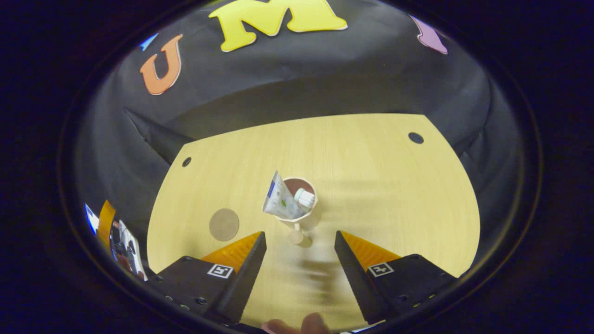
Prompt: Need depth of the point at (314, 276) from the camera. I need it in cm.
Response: About 21.1cm

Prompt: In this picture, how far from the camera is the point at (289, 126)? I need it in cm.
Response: About 50.0cm

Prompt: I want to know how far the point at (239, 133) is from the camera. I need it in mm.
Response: About 538mm

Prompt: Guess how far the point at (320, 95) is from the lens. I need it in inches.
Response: About 15.9in

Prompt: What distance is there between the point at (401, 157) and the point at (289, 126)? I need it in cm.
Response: About 37.4cm

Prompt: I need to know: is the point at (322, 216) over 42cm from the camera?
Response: No

